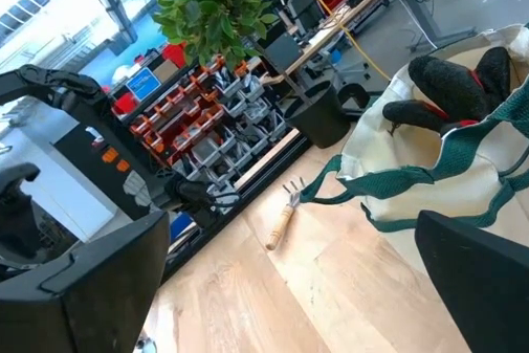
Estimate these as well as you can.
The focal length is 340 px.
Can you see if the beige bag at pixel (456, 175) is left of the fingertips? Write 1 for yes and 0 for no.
0
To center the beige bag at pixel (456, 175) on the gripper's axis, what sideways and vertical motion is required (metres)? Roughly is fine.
right: 0.11 m / down: 0.02 m
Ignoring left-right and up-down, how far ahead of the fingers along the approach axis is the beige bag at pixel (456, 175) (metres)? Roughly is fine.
0.09 m
